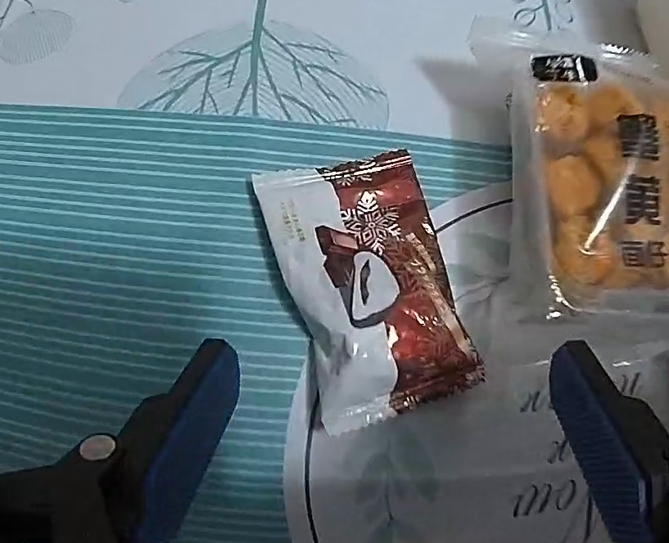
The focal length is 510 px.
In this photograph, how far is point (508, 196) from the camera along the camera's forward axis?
0.17 meters

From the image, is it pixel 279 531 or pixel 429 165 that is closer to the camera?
pixel 279 531

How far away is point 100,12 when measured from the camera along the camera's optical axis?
172 millimetres

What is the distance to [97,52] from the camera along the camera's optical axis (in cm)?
16.8

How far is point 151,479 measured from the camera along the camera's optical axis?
73mm

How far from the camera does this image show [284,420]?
0.15 meters

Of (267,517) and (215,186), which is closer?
(267,517)

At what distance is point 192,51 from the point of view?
0.17 meters

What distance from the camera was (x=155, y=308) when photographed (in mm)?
151

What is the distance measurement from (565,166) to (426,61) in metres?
0.07

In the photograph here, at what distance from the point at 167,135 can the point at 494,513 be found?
16.8cm

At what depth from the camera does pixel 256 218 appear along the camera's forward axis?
0.16 meters

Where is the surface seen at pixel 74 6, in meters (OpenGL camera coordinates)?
(-0.114, 0.107, -0.172)

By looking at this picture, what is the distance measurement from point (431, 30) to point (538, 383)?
0.469 feet

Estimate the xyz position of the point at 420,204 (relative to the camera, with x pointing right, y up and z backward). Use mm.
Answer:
(28, 22, -160)

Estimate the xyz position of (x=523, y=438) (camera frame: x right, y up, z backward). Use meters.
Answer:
(0.061, -0.057, -0.153)

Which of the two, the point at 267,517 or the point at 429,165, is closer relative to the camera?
the point at 267,517

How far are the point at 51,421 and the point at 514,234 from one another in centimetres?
16.0

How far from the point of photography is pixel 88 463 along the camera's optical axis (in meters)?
0.07

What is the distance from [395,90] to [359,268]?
73mm
